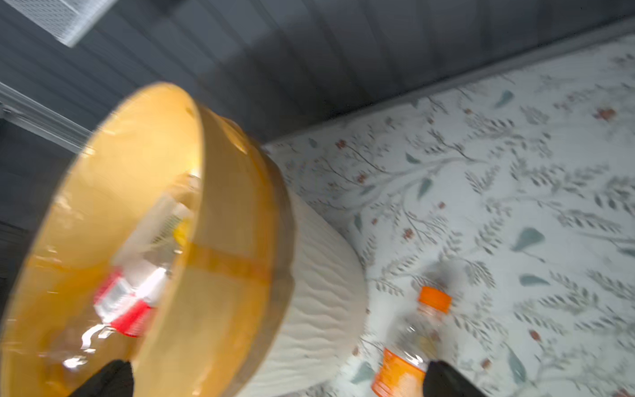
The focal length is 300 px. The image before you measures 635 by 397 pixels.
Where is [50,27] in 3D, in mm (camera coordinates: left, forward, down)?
(252, 256, -152)

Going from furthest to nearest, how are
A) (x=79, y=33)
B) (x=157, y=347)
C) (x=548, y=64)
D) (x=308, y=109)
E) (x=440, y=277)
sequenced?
1. (x=308, y=109)
2. (x=548, y=64)
3. (x=440, y=277)
4. (x=79, y=33)
5. (x=157, y=347)

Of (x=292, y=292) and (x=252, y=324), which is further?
(x=292, y=292)

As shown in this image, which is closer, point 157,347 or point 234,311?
point 157,347

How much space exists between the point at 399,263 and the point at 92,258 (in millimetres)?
363

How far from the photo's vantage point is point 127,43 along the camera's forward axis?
42.9 cm

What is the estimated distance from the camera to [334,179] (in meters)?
0.49

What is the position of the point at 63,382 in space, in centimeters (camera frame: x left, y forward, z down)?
(21.4, 22.4, 14.6)

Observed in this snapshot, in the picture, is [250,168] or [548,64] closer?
[250,168]

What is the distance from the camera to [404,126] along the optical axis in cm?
46.5

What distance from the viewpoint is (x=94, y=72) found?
19.02 inches

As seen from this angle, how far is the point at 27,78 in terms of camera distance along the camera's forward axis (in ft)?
1.63

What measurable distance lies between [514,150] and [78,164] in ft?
1.60

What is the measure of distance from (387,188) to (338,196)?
0.246 ft

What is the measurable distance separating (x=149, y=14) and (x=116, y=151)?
20.5cm

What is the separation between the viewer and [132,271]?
20.7 cm

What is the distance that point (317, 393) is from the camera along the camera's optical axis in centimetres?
38.3

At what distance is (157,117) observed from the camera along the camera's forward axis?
0.28 m

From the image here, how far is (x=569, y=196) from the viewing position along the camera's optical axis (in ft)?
1.12

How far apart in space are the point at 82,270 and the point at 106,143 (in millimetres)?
131

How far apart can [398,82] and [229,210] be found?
1.311 ft

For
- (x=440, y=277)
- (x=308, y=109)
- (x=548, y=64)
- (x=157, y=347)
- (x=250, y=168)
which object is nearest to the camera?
(x=157, y=347)

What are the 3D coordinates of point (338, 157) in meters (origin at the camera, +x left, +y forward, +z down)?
(-0.031, 0.503, -0.062)
